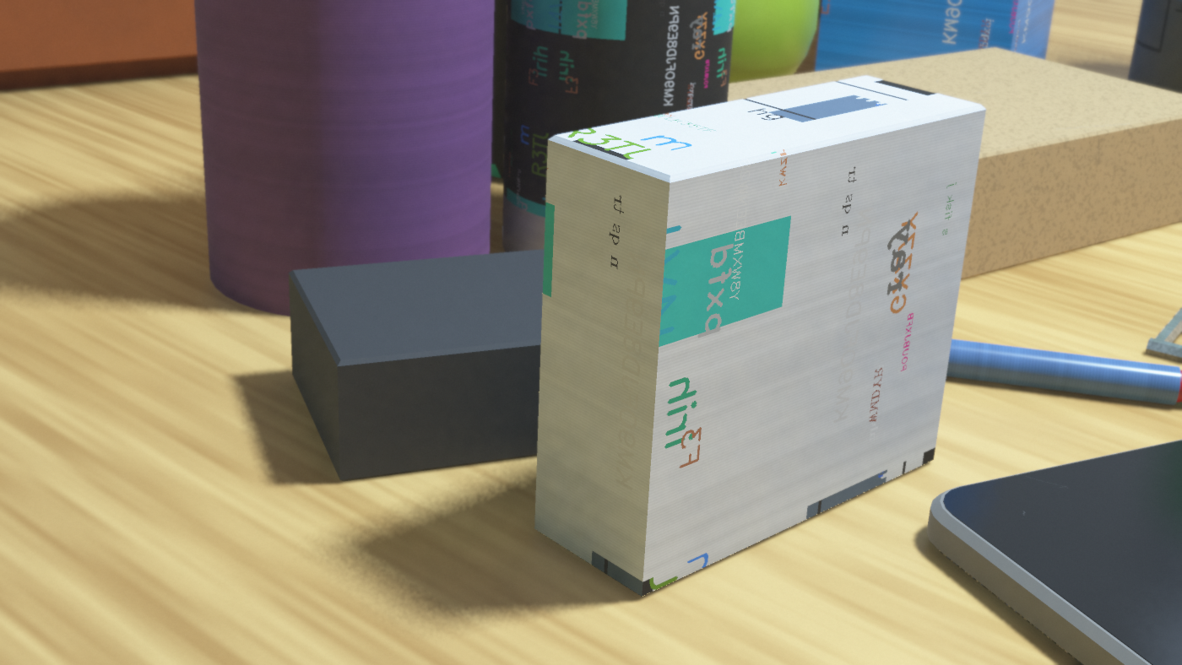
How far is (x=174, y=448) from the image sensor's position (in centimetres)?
28.9

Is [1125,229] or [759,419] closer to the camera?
[759,419]

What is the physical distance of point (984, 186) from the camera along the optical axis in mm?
386

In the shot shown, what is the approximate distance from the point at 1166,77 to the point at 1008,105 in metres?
0.154

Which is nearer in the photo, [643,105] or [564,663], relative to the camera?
[564,663]

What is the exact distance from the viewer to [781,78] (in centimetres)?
45.1

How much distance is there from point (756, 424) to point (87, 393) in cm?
14.3

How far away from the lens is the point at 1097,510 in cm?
26.6

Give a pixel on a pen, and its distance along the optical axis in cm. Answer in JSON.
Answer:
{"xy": [1065, 371], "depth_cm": 32.7}

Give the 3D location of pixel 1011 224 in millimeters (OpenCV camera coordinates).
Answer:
(112, -29, 399)

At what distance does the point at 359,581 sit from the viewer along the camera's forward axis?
0.816 ft

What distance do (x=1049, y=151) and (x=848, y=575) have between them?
184mm

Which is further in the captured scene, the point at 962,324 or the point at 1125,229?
the point at 1125,229

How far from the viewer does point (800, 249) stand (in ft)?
0.806

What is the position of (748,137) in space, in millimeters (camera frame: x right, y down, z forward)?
(25, -32, 242)

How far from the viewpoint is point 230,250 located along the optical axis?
0.355 m

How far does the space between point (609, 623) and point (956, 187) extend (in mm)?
101

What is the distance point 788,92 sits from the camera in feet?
0.890
